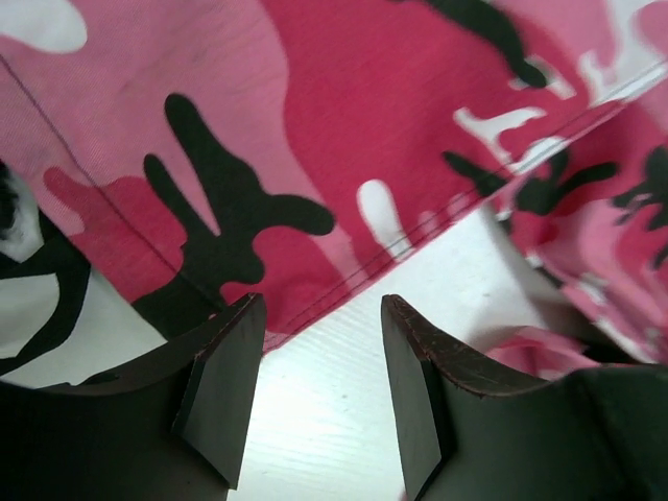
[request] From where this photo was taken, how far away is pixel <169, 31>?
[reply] Roughly 17 centimetres from the viewpoint.
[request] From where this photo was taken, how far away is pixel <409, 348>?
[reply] Roughly 9 centimetres from the viewpoint.
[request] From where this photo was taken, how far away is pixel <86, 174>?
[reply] Roughly 16 centimetres from the viewpoint.
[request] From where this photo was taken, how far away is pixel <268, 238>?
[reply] Roughly 19 centimetres from the viewpoint.
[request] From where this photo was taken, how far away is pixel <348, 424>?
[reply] Roughly 22 centimetres from the viewpoint.
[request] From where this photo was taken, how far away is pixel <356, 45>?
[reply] Roughly 19 centimetres from the viewpoint.
